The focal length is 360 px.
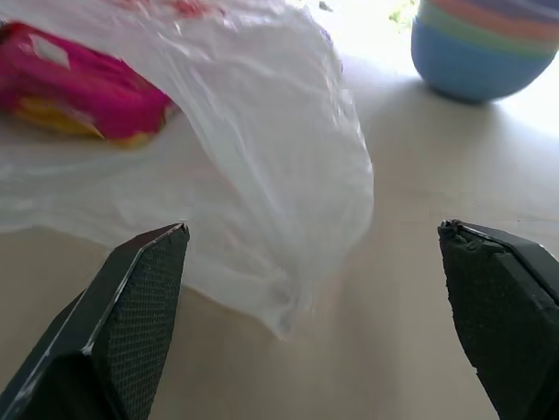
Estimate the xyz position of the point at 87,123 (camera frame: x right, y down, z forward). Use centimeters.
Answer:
(-9.0, -4.0, 16.8)

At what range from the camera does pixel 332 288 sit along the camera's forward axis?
0.135m

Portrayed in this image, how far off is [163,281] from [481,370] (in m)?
0.072

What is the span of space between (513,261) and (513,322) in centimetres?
1.2

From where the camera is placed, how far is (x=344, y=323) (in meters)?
0.128

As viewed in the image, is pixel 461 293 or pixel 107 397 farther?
pixel 461 293

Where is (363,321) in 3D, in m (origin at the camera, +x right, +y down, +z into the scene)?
(0.030, 0.039, 0.129)

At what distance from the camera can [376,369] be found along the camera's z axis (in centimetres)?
11.8

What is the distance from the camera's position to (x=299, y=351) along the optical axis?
0.387 feet

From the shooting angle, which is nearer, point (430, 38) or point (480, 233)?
point (480, 233)

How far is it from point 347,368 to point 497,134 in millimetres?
272

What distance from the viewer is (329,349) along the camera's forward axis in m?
0.121

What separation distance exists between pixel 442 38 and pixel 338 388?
290 mm

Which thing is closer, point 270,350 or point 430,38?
point 270,350

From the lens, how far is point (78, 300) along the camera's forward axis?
6.3 centimetres

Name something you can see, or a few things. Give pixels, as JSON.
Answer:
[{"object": "bag", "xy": [265, 170]}]

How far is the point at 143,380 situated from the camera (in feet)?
0.229

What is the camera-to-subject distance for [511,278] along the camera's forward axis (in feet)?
0.224
